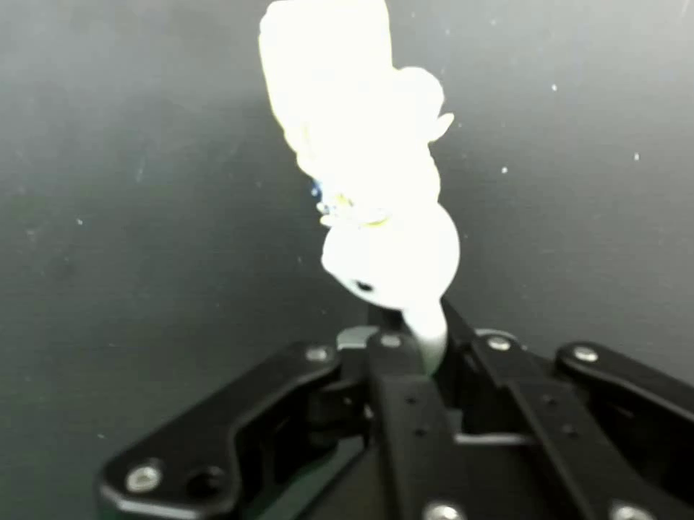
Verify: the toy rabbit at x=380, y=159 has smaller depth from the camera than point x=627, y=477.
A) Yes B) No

B) No

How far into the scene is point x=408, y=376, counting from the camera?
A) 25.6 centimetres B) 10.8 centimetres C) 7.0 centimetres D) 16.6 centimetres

B) 10.8 centimetres

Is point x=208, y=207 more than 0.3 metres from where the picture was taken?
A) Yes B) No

B) No

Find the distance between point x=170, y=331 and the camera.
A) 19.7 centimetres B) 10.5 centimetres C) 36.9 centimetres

A) 19.7 centimetres

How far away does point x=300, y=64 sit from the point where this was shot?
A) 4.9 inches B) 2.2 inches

A) 4.9 inches

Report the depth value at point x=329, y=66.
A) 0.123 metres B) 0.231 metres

A) 0.123 metres

